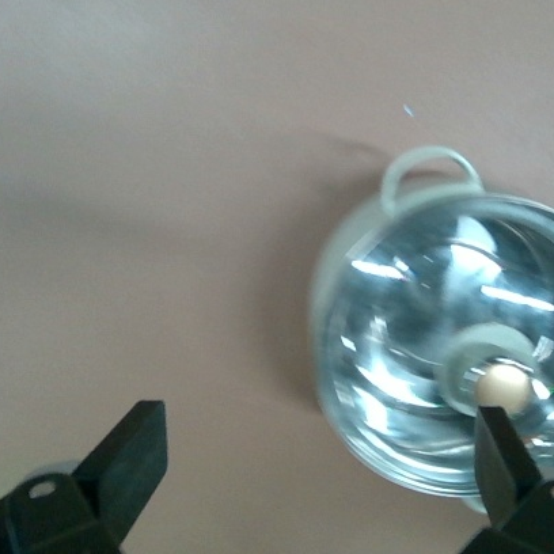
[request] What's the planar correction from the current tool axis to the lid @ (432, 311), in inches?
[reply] 3.3 to the right, then 1.6 down
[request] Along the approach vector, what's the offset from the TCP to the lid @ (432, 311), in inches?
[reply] 13.1
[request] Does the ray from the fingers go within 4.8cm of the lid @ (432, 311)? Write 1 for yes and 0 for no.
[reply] 0
